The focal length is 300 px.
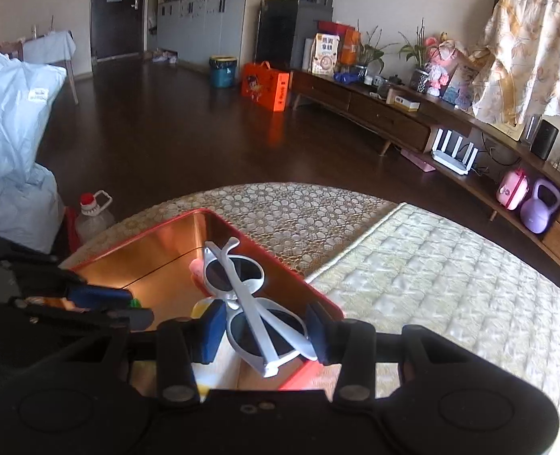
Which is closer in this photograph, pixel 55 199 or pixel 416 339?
pixel 416 339

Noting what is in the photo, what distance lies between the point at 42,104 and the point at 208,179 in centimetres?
87.7

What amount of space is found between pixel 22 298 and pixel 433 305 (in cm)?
37.1

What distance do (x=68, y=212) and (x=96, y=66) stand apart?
4287 mm

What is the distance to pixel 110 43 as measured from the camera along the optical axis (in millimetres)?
3729

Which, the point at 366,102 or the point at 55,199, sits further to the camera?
the point at 366,102

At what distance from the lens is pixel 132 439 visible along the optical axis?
0.124 ft

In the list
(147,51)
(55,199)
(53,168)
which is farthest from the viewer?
(147,51)

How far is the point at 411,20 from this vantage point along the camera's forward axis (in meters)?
1.481

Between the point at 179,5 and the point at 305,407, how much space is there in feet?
14.378

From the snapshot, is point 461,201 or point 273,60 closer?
point 461,201

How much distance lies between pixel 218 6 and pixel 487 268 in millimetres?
3245

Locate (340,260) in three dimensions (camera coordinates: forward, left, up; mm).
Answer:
(345, -71, -38)

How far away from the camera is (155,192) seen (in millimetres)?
1265

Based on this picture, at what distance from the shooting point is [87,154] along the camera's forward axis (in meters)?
1.485

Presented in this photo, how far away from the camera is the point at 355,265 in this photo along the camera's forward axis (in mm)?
340

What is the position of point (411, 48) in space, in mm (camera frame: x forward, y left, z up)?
(1472, -816, 1101)

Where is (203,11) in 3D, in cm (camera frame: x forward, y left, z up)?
(263.6, 82.1, 244.3)

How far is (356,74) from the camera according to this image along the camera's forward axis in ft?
6.157

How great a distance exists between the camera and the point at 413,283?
1.085ft

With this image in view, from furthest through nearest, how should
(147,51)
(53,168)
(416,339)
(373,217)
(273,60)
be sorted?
1. (147,51)
2. (273,60)
3. (53,168)
4. (373,217)
5. (416,339)

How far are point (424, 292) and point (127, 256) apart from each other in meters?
0.324

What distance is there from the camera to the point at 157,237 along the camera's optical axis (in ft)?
0.881
